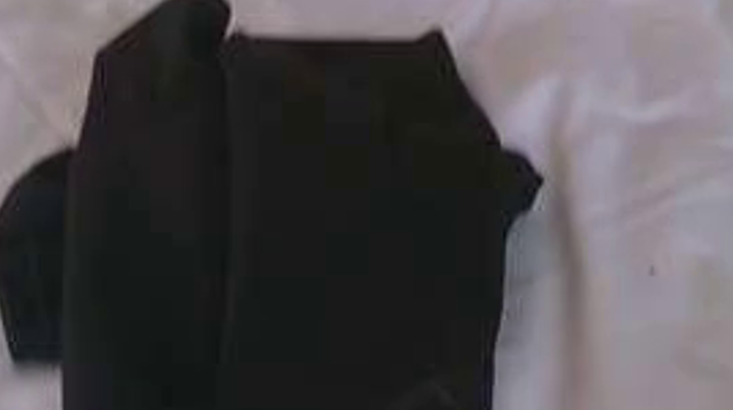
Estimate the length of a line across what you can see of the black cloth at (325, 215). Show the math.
Real size ≈ 24.9 cm
Opposite edges: (0, 303), (526, 162)
Size in pixels = √((526 − 0)² + (303 − 162)²) = 545 px
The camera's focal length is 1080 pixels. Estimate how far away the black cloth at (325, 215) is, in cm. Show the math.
Distance from the camera = focal length × real size ÷ size in pixels = 1080 × 24.9 ÷ 545 = 49.3 cm
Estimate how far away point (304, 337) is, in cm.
42.1
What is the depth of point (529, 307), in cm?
47.4
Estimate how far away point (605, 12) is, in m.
0.724
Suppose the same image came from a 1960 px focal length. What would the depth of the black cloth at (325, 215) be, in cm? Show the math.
Distance from the camera = focal length × real size ÷ size in pixels = 1960 × 24.9 ÷ 545 = 89.5 cm
